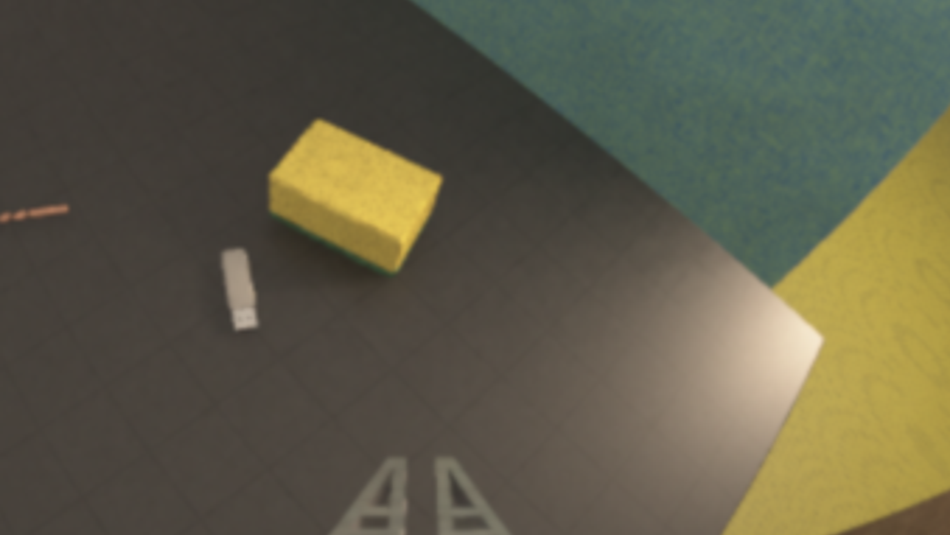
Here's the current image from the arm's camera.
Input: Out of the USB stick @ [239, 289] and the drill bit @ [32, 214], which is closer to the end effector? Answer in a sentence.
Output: Go with the USB stick.
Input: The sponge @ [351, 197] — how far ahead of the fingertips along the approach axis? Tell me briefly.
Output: Approximately 22.1 centimetres.
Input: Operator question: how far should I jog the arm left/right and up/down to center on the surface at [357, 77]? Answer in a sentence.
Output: Jog 5.1 centimetres left and 10.0 centimetres up.
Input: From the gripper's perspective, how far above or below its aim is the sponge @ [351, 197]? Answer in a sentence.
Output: That's 3.0 centimetres up, gripper frame.
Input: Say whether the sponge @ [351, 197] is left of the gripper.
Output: Yes.
